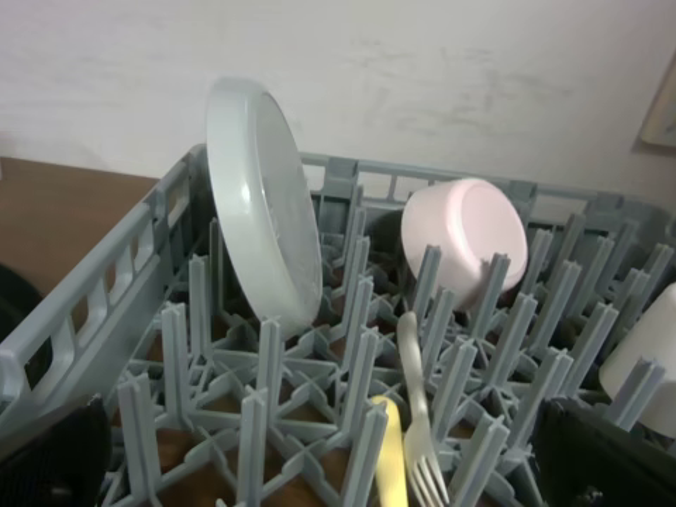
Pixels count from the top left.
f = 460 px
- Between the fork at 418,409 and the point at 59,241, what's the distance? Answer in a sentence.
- The actual distance between the fork at 418,409 and the point at 59,241 is close to 388mm.
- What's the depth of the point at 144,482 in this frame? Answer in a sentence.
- The range from the camera to the point at 144,482 is 225mm.
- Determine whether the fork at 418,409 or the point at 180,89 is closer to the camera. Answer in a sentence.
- The nearer to the camera, of the fork at 418,409 and the point at 180,89, is the fork at 418,409.
